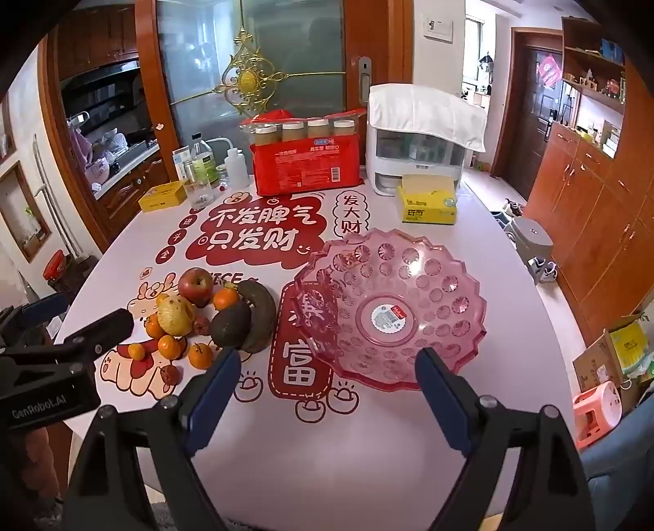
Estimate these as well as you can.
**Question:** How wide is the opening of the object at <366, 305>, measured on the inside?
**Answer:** about 10 in

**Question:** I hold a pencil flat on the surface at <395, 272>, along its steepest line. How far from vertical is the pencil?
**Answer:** about 56 degrees

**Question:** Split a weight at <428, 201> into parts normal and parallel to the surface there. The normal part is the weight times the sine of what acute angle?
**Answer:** about 63 degrees

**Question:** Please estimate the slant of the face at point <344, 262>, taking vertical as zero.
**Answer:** about 43 degrees

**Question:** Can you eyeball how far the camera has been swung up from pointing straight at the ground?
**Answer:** about 45 degrees

